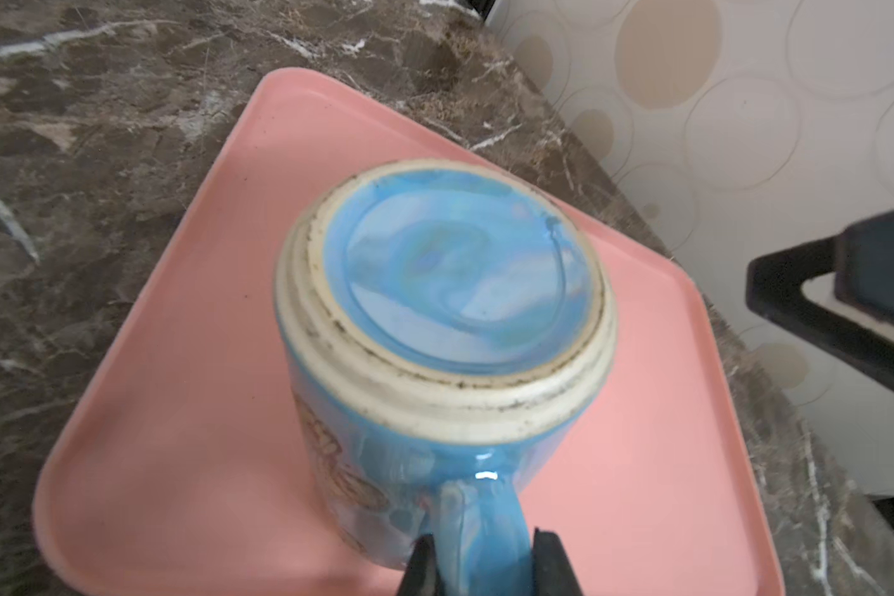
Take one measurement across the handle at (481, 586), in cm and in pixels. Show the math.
Physical span ≈ 1.6 cm
Edge pixels: (444, 589), (533, 582)
Apparent span = √((533 − 444)² + (589 − 582)²) = 89 px
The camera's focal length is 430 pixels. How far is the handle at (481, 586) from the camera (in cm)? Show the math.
Depth = focal length × physical span / apparent span = 430 × 1.6 / 89 = 7.7 cm
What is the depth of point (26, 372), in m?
0.147
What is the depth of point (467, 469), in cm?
8.7
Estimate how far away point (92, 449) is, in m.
0.141
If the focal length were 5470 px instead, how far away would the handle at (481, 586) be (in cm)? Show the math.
Depth = focal length × physical span / apparent span = 5470 × 1.6 / 89 = 98.3 cm
